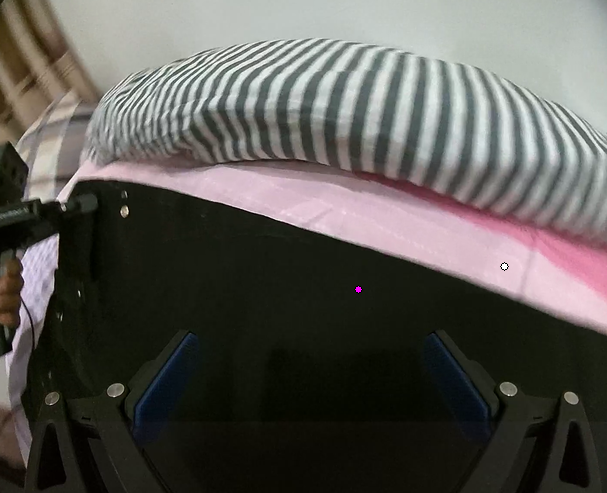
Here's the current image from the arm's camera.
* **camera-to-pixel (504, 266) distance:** 15.0 centimetres
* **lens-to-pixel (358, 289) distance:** 16.5 centimetres
